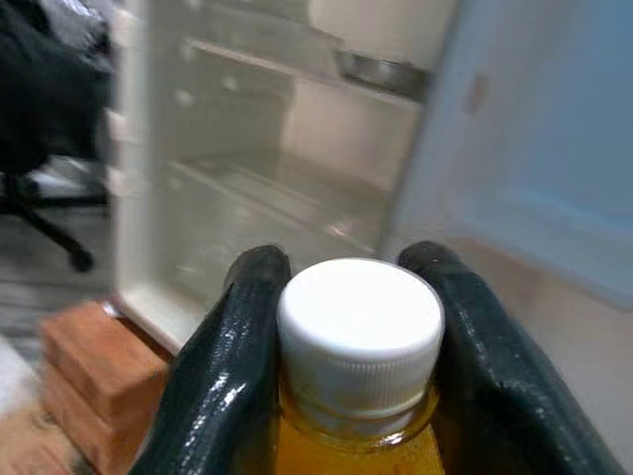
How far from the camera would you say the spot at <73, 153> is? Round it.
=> 0.90 meters.
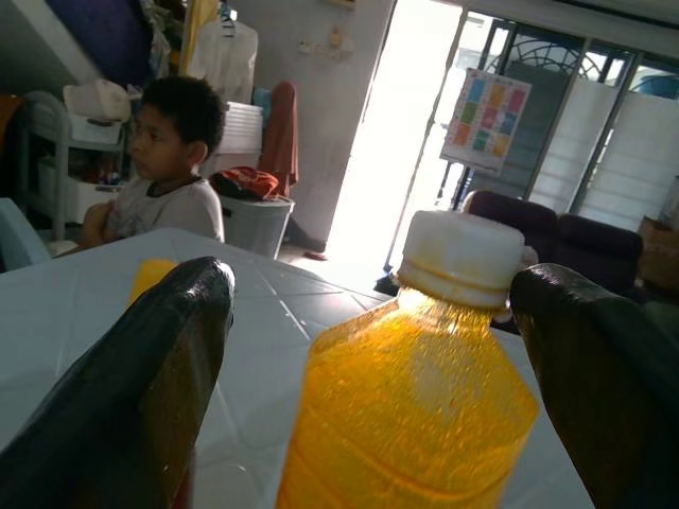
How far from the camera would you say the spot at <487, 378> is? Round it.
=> 0.10 meters.
